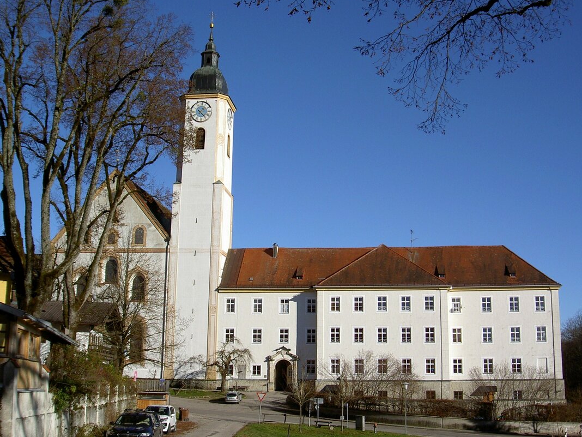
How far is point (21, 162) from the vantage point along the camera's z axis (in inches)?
764

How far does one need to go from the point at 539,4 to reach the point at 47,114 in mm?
15864

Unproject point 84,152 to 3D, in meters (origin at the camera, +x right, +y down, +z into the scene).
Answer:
(-6.06, -1.93, 20.68)

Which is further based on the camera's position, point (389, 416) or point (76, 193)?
point (389, 416)

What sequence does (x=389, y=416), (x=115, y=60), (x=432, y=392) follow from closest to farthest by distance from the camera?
(x=115, y=60) → (x=389, y=416) → (x=432, y=392)

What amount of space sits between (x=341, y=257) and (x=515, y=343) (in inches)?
619

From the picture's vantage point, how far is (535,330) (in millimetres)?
52030

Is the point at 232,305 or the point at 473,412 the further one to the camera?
the point at 232,305

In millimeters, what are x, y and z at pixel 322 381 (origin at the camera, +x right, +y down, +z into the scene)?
(2362, 12028, 51880)

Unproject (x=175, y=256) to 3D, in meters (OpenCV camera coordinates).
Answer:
(-9.19, 3.03, 55.83)

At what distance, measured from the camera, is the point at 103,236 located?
22.5 meters

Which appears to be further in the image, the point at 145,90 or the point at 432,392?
the point at 432,392

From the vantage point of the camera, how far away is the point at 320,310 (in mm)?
53390

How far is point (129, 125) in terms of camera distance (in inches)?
855

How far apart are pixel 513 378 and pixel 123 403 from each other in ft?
106

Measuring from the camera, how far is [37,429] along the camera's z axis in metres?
17.2

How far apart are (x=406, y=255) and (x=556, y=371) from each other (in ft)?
48.3

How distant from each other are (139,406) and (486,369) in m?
28.7

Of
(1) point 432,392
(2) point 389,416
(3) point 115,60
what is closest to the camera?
(3) point 115,60

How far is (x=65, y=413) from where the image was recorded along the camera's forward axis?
19.7m

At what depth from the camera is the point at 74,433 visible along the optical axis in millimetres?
20057

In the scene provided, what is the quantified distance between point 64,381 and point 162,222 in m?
38.2

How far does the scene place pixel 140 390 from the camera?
42.1m
